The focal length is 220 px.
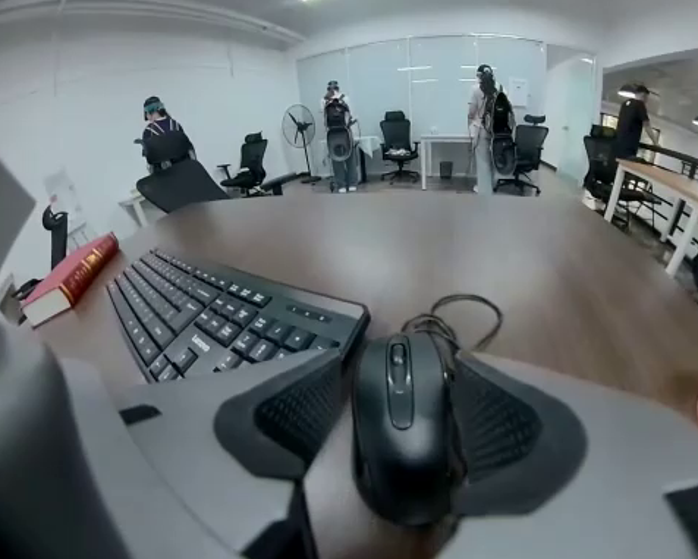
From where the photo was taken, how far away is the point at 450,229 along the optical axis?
0.927ft

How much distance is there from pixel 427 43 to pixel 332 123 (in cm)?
217.4

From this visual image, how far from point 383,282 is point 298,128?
4334 mm

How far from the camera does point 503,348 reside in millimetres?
142

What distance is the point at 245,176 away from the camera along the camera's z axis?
2945 mm

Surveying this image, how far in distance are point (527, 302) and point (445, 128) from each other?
3913 millimetres

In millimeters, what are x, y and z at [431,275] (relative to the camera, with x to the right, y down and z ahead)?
(87, -3, 223)

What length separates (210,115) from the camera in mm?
2505

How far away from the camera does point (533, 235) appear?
0.234 metres

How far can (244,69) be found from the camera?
257.6cm

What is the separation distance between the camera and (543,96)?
1801 millimetres

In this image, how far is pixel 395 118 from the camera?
3.045 meters

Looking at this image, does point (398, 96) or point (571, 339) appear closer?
point (571, 339)

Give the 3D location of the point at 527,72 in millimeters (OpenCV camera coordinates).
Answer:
(2507, -3042, 1712)

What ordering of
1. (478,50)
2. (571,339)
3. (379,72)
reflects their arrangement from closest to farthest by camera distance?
(571,339), (478,50), (379,72)

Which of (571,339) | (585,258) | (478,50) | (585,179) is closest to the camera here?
(571,339)

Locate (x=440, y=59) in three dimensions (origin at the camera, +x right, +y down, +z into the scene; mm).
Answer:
(1248, -3370, 2200)

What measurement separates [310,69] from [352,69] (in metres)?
0.916

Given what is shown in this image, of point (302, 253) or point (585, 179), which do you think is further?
point (585, 179)

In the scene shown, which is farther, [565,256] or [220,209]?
[220,209]

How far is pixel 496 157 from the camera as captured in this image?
1846mm

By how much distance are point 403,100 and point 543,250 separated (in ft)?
13.050

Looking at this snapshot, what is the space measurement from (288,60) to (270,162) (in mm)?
2099
